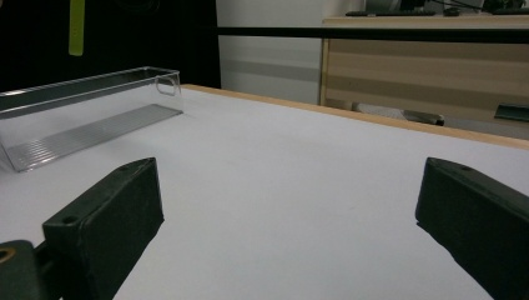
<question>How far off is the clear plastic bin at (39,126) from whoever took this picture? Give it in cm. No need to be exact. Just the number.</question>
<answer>33</answer>
